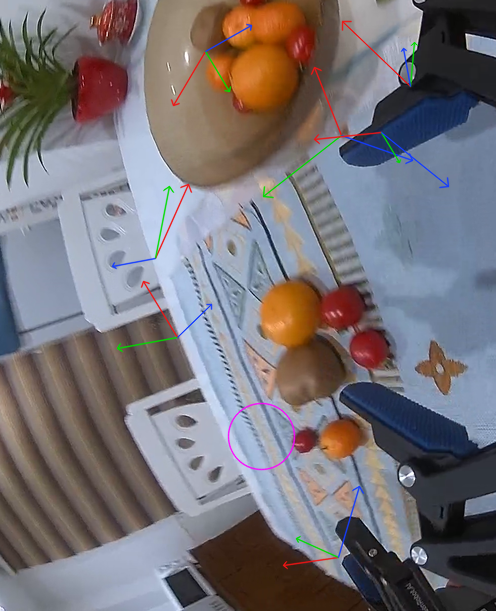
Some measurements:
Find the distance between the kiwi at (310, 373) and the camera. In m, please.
0.255
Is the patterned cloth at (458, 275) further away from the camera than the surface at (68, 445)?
no
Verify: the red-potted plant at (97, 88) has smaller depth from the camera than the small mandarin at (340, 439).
no
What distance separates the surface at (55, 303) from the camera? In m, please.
1.003
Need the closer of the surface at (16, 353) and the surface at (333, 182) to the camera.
surface at (333, 182)
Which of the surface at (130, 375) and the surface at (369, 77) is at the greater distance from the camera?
surface at (130, 375)
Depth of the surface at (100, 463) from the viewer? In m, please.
1.529
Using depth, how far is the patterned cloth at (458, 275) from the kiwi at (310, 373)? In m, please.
0.142
